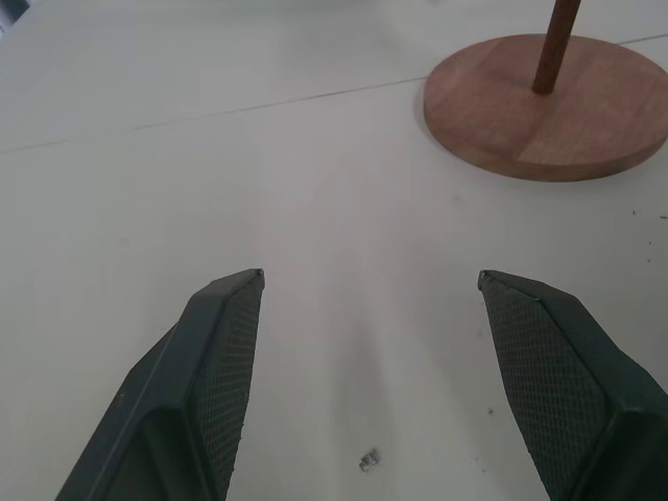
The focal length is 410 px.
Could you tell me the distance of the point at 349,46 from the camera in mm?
332

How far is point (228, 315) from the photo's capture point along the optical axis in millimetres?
74

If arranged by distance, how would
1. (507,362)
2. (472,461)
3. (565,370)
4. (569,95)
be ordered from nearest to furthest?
(565,370) < (507,362) < (472,461) < (569,95)

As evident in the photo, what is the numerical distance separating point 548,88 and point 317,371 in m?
0.210

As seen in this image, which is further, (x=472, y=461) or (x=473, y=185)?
(x=473, y=185)

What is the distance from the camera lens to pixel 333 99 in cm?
28.6

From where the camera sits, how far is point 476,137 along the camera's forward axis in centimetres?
22.6

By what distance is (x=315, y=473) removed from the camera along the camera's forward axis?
134mm

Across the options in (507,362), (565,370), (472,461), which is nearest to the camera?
(565,370)

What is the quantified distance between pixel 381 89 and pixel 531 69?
0.096 meters

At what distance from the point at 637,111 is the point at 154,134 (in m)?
0.298

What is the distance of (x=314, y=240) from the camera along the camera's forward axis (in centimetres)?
20.3

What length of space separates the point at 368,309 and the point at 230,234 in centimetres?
8.6

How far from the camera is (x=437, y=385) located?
14.8 cm

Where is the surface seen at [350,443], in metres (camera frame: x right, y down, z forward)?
(0.005, 0.065, 0.139)

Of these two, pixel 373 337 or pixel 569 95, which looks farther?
pixel 569 95

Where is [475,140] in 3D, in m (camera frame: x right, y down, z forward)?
(0.077, -0.061, 0.224)

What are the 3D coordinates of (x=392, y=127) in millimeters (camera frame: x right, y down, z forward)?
(36, -77, 257)

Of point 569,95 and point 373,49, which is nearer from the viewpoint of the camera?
point 569,95

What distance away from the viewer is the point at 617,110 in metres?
0.224

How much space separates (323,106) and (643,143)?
0.611ft

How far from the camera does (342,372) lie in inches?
6.16
